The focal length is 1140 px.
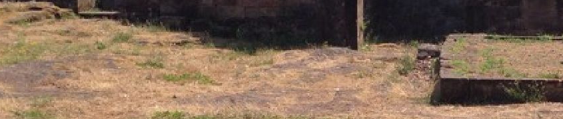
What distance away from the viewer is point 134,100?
10.4 meters

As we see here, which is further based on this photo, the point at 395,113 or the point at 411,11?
the point at 411,11

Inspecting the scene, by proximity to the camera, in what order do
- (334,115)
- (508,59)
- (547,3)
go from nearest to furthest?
(334,115) → (508,59) → (547,3)

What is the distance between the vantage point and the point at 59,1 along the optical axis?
1793 centimetres

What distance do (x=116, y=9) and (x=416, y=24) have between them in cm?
485

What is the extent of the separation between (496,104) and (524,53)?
3.11 m

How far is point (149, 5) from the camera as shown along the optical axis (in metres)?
18.1

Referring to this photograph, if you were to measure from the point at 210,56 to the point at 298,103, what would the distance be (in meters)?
4.59

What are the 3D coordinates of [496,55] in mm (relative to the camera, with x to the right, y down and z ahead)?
(2414, -44, 12703)

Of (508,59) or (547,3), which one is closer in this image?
(508,59)

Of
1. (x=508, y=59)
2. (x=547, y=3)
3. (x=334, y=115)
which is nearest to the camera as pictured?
(x=334, y=115)

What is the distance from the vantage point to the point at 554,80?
10.3m

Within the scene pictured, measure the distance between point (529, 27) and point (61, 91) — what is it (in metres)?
8.37

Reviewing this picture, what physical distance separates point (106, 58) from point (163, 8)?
192 inches

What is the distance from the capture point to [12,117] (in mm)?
9211

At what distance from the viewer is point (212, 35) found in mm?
17574

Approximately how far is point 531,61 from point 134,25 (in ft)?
23.7

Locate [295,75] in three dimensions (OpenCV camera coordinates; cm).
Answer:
(16, 19, 1307)

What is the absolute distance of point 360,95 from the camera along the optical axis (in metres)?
11.2

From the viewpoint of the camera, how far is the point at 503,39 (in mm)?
14638

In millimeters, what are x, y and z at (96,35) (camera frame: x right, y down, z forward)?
(-2493, -317, 15907)

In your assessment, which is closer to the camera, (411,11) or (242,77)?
(242,77)

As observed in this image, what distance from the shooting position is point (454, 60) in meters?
11.9
